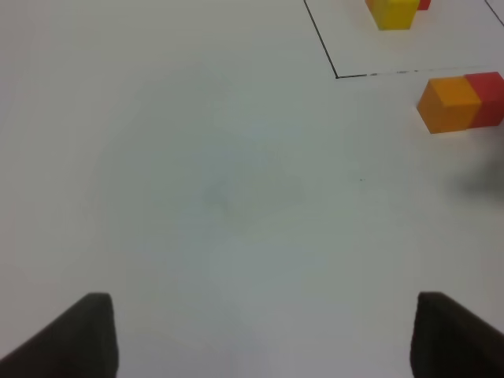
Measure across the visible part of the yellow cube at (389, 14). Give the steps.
Real span ≈ 4.9 cm
Endpoints: (372, 14), (414, 14)
Span in pixels = 414 - 372 = 42 px
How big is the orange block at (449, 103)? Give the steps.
Real span ≈ 6.1 cm
Endpoints: (417, 107), (481, 101)
Span in pixels = sqrt((481 - 417)^2 + (107 - 101)^2) = 64 px
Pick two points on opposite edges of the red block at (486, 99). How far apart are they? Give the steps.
Real span ≈ 5.2 cm
Endpoints: (484, 73), (489, 125)
Span in pixels = sqrt((489 - 484)^2 + (125 - 73)^2) = 52 px
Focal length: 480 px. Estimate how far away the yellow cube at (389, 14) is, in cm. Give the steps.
Depth = focal length * real span / span in pixels = 480 * 4.9 / 42 = 56.0 cm
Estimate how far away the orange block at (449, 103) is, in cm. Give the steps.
Depth = focal length * real span / span in pixels = 480 * 6.1 / 64 = 45.8 cm
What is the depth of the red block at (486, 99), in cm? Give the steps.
Depth = focal length * real span / span in pixels = 480 * 5.2 / 52 = 48.0 cm
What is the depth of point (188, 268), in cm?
38.9
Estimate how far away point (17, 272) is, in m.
0.382
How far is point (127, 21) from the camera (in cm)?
57.7
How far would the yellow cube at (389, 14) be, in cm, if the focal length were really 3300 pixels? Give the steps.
Depth = focal length * real span / span in pixels = 3300 * 4.9 / 42 = 385.0 cm
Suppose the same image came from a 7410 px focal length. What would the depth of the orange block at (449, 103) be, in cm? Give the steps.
Depth = focal length * real span / span in pixels = 7410 * 6.1 / 64 = 706.3 cm
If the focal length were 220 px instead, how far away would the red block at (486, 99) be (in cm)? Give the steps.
Depth = focal length * real span / span in pixels = 220 * 5.2 / 52 = 22.0 cm
